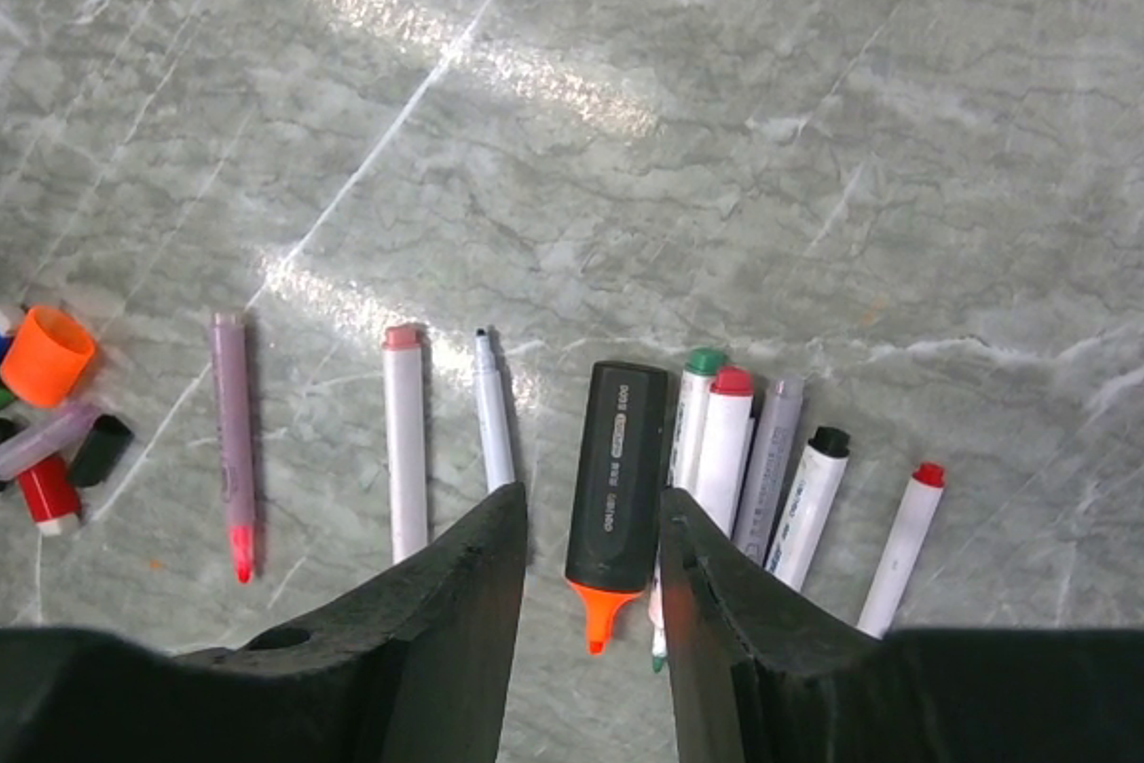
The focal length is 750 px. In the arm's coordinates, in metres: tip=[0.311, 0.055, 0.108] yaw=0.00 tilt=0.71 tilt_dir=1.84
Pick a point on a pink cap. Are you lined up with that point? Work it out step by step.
Pink cap: pixel (401, 338)
Where the gripper would land if lowered straight down: (664, 417)
Offset right in the image ≈ -0.090 m
Offset up in the image ≈ 0.022 m
Image right, in the arm's axes = (cos(yaw), sin(yaw)) = (cos(0.00), sin(0.00)) = (1.000, 0.000)
Image up, in the arm's axes = (-sin(yaw), cos(yaw)) = (0.000, 1.000)
Move = offset right * image right + offset up * image up = -0.090 * (1.000, 0.000) + 0.022 * (0.000, 1.000) = (-0.090, 0.022) m
New position = tip + move = (0.311, 0.055) + (-0.090, 0.022) = (0.221, 0.077) m
Distance to move = sqrt((-0.090)^2 + 0.022^2) = 0.093 m
Lined up (within 0.02 m)? 0.093 >= 0.02, so no
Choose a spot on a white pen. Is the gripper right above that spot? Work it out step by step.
White pen: pixel (490, 388)
Where the gripper would land if lowered straight down: (664, 417)
Offset right in the image ≈ -0.059 m
Offset up in the image ≈ 0.007 m
Image right, in the arm's axes = (cos(yaw), sin(yaw)) = (cos(0.00), sin(0.00)) = (1.000, 0.000)
Image up, in the arm's axes = (-sin(yaw), cos(yaw)) = (0.000, 1.000)
Move = offset right * image right + offset up * image up = -0.059 * (1.000, 0.000) + 0.007 * (0.000, 1.000) = (-0.059, 0.007) m
New position = tip + move = (0.311, 0.055) + (-0.059, 0.007) = (0.252, 0.062) m
Distance to move = sqrt((-0.059)^2 + 0.007^2) = 0.059 m
Lined up (within 0.02 m)? 0.059 >= 0.02, so no
